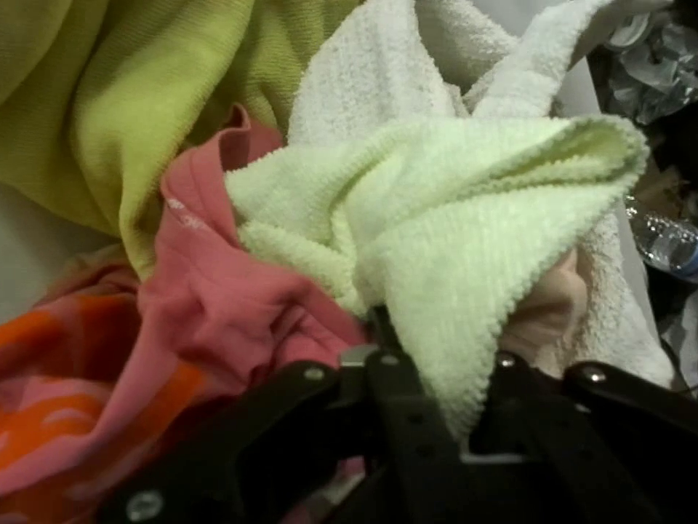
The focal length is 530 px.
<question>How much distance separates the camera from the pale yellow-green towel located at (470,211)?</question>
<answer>13.6 cm</answer>
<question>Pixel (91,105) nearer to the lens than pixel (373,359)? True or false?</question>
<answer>False</answer>
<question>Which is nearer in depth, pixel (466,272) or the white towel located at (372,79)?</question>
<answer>Pixel (466,272)</answer>
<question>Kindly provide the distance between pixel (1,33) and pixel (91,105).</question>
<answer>3.6 cm</answer>
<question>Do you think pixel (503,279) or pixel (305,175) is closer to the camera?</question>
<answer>Pixel (503,279)</answer>
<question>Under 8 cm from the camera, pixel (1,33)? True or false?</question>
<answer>False</answer>
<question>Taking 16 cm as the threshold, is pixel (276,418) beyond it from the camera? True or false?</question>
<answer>False</answer>
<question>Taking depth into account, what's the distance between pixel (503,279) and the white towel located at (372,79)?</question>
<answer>9.6 cm</answer>
